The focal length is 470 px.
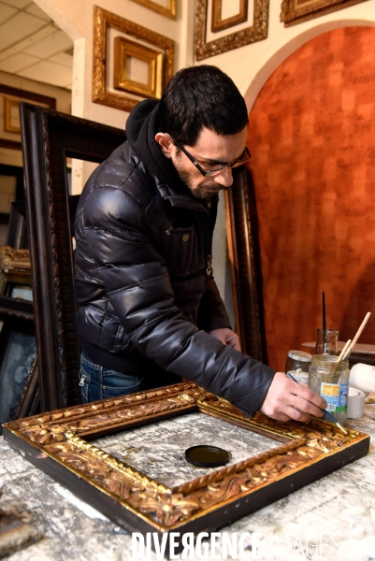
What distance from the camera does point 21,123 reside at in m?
2.07

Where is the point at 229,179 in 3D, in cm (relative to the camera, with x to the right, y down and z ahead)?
(12, -29, 136)

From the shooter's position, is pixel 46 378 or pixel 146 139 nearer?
pixel 146 139

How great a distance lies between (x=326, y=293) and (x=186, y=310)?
1276 millimetres

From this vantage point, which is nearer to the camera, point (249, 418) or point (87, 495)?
point (87, 495)

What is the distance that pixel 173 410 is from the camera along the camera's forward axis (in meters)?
1.17

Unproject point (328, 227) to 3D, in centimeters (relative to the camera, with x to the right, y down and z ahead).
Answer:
(77, -29, 256)

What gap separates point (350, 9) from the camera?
234 centimetres

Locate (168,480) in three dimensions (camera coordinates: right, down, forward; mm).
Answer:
(-34, 365, 863)

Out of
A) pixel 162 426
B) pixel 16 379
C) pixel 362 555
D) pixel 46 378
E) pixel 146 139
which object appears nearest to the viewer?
pixel 362 555

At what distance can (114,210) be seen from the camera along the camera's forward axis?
1.22 m

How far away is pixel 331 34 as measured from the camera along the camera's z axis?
2.50 metres

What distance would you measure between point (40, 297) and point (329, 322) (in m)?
1.51

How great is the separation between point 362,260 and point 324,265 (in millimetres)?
223

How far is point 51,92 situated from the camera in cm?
529

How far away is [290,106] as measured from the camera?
2703 mm

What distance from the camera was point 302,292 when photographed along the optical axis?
269 cm

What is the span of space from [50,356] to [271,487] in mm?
1424

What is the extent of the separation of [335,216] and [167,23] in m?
1.60

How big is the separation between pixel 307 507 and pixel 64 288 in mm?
1524

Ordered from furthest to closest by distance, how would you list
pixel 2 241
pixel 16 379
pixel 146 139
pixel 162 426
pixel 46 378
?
1. pixel 2 241
2. pixel 16 379
3. pixel 46 378
4. pixel 146 139
5. pixel 162 426

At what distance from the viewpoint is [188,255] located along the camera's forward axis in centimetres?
145
